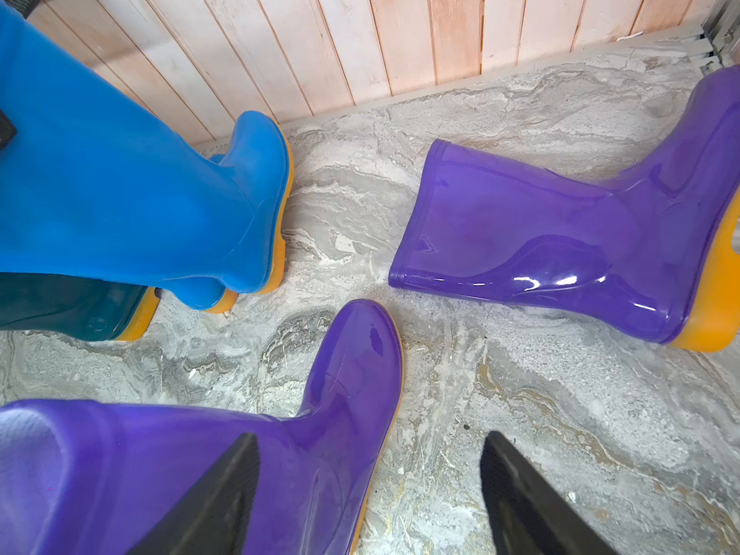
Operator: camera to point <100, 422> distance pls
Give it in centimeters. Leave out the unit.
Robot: 9.7
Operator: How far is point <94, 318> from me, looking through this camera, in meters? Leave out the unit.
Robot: 0.403
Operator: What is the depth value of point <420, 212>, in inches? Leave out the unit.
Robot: 13.8
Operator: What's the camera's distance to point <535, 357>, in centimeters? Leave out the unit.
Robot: 29.9
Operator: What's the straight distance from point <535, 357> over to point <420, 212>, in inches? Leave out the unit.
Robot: 7.1
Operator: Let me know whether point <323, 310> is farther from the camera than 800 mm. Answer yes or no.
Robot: No.
